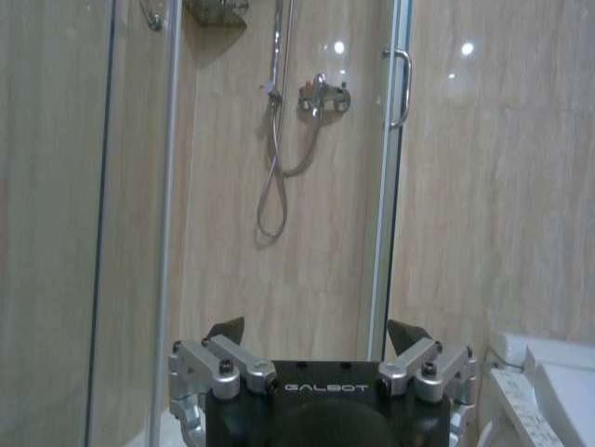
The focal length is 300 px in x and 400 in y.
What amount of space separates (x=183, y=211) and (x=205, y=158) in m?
0.190

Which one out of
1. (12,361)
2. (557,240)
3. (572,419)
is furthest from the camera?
(557,240)

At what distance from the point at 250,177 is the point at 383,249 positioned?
65.2cm

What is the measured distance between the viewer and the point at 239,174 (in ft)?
4.081

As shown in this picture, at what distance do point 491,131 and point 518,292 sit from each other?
0.440 meters

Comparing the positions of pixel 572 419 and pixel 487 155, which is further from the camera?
pixel 487 155

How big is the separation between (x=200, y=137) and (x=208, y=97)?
0.132 m

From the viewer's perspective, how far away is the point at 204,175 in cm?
126.8

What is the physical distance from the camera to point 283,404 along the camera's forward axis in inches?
5.25

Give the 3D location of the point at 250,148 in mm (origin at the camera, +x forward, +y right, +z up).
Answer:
(1241, -214, 237)

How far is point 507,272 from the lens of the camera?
1.070 metres

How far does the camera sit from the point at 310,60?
3.989ft

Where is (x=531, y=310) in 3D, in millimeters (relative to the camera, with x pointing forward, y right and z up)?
(1052, 796, -221)

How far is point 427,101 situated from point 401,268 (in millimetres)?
482

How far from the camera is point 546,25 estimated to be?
1082 mm

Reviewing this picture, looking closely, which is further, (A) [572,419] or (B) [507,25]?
(B) [507,25]

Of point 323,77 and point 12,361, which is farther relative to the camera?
point 323,77

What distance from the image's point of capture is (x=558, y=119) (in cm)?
106.5

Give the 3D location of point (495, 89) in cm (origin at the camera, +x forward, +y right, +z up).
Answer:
(110.3, 70.1, 37.1)

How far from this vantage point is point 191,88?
125.7 cm

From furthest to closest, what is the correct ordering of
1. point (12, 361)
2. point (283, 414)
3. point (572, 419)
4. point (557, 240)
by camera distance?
point (557, 240), point (572, 419), point (12, 361), point (283, 414)

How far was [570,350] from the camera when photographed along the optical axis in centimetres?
88.3

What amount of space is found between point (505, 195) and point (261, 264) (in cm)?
92.1
